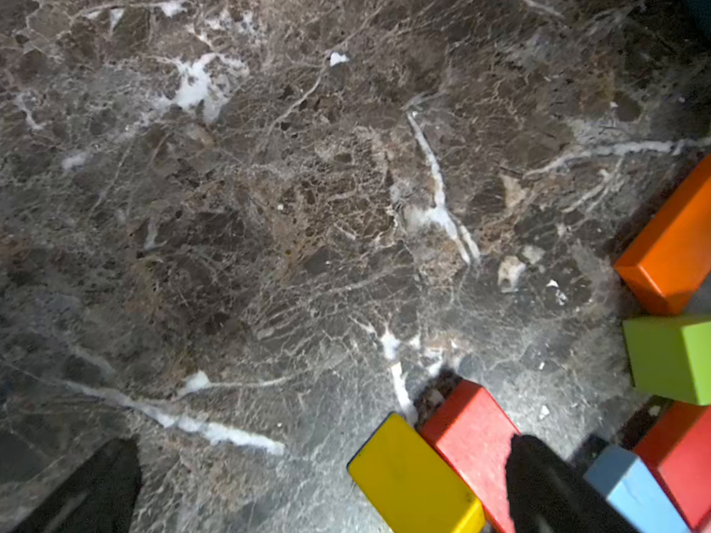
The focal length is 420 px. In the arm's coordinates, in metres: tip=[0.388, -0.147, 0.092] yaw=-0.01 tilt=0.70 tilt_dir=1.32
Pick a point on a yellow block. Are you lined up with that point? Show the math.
Yellow block: pixel (415, 492)
Going straight down, the gripper lands at: (279, 391)
Offset right in the image ≈ 0.048 m
Offset up in the image ≈ -0.032 m
Image right, in the arm's axes = (cos(yaw), sin(yaw)) = (cos(-0.01), sin(-0.01)) = (1.000, -0.010)
Image up, in the arm's axes = (-sin(yaw), cos(yaw)) = (0.010, 1.000)
Move = offset right · image right + offset up · image up = 0.048 · (1.000, -0.010) + (-0.032) · (0.010, 1.000) = (0.048, -0.032) m
New position = tip + move = (0.388, -0.147) + (0.048, -0.032) = (0.436, -0.179) m
Length of the move = √(0.048² + (-0.032)²) = 0.058 m
Lined up (within 0.02 m)? 0.058 ≥ 0.02, so no
